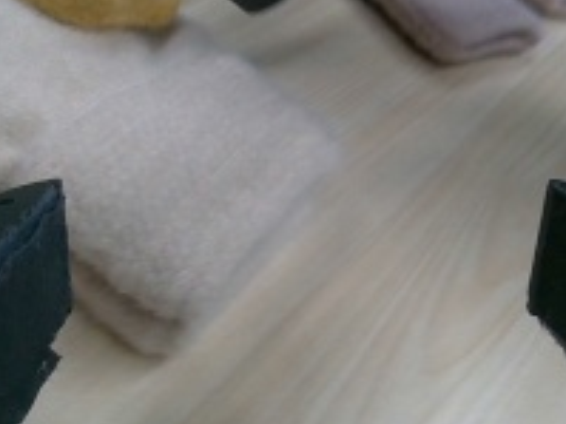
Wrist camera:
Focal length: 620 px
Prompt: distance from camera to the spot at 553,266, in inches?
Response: 3.7 inches

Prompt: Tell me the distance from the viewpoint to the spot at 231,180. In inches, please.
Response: 6.0 inches

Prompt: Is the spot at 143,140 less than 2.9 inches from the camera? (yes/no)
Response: no

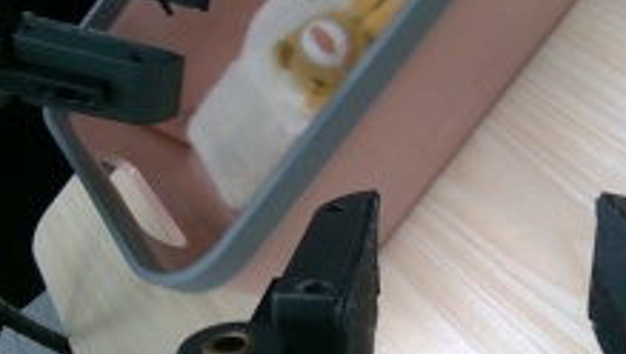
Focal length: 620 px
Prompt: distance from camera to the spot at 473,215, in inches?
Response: 10.7 inches

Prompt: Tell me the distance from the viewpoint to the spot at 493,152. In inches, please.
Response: 10.9 inches

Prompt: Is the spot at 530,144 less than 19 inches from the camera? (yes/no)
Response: yes

